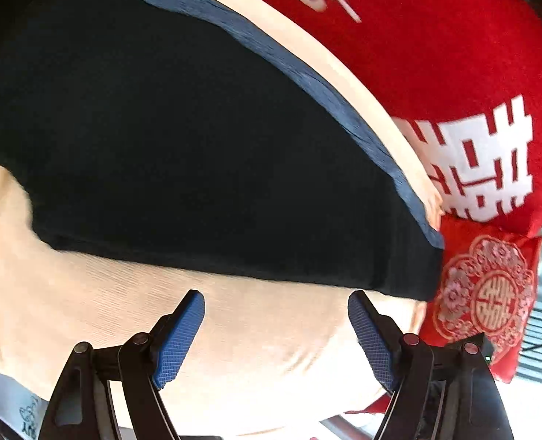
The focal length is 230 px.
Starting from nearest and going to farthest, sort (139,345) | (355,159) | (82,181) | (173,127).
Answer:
(139,345)
(82,181)
(173,127)
(355,159)

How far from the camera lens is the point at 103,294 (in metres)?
0.093

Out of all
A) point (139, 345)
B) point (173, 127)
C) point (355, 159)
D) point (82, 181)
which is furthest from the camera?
point (355, 159)

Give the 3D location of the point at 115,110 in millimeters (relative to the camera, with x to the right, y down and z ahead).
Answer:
(-92, -67, 100)

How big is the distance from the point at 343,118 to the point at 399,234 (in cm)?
16.3

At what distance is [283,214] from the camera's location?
0.157 metres

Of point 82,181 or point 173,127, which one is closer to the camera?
point 82,181

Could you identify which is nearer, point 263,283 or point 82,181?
point 82,181

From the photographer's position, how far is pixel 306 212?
16.9 cm

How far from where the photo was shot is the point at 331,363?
0.190 meters

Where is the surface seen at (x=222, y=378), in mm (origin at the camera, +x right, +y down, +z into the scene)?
(-35, 113, 130)

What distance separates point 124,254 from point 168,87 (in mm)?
106

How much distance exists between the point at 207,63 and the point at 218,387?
0.237 metres

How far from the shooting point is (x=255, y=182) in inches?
5.79

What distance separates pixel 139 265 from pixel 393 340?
127 mm

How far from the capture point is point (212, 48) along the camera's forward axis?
13.6cm

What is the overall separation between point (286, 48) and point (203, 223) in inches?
7.26

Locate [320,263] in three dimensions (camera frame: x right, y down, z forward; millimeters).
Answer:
(39, 34, 177)

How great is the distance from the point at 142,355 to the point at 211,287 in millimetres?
71

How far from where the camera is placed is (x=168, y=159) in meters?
0.118

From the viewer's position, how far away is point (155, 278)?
0.364 ft

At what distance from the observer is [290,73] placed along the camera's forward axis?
175 mm

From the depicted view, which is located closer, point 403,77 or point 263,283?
point 263,283
